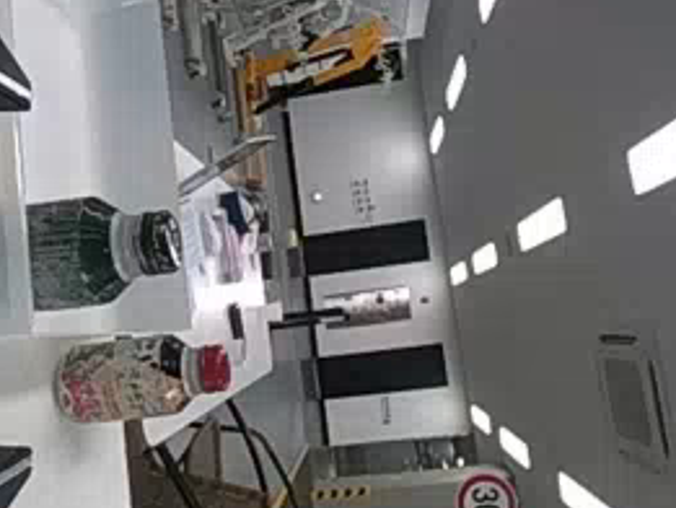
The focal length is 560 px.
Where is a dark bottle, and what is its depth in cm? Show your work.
Position in the image: (99, 247)
Edge pixels: (100, 201), (110, 302)
Apparent size = √((110 − 100)² + (302 − 201)²) = 101 px
Real size ≈ 6.0 cm
Distance = focal length × real size / apparent size = 560 × 6.0 / 101 = 33.3 cm
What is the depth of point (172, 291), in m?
0.54
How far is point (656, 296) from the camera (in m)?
3.09
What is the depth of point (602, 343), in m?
3.80
